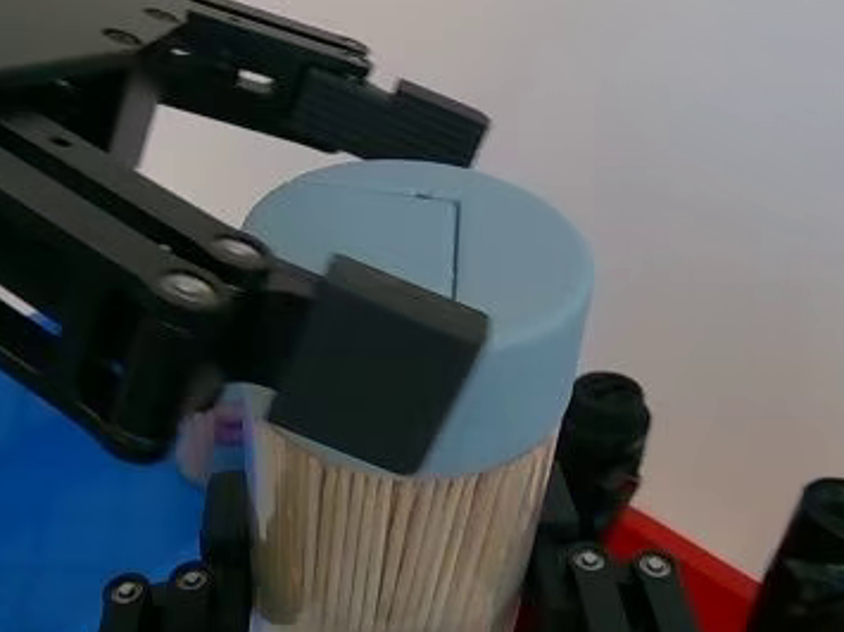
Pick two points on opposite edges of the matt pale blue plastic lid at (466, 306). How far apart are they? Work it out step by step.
True size ~ 4.4 cm
Edge pixels: (364, 162), (554, 429)
Size in pixels = sqrt((554 - 364)**2 + (429 - 162)**2) = 328 px
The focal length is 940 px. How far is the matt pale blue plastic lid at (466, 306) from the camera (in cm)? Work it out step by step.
Distance from the camera = focal length * true size / size in pixels = 940 * 4.4 / 328 = 12.6 cm
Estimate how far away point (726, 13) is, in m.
0.45
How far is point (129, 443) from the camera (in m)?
0.09
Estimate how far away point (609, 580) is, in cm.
13.3
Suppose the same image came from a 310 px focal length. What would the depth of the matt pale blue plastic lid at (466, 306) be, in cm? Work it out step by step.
Distance from the camera = focal length * true size / size in pixels = 310 * 4.4 / 328 = 4.2 cm
